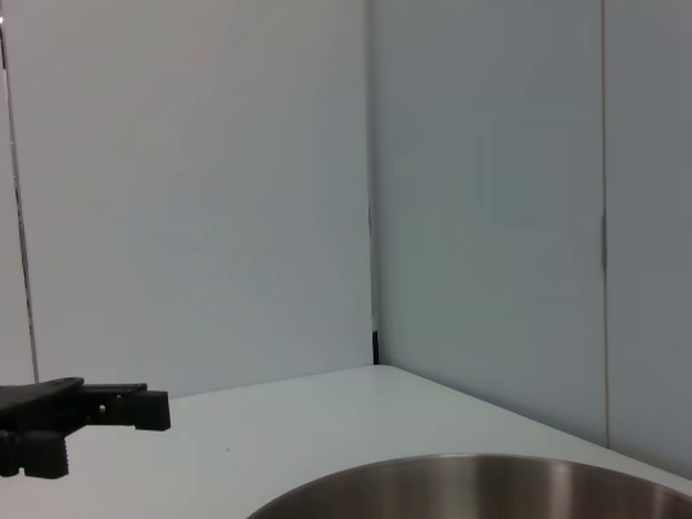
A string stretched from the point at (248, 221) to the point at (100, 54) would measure 24.0 cm.
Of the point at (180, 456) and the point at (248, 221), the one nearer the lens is the point at (180, 456).
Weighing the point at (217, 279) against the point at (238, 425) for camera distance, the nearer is the point at (238, 425).
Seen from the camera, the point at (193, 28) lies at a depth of 87.3 cm.
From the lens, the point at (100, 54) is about 83.4 cm away.
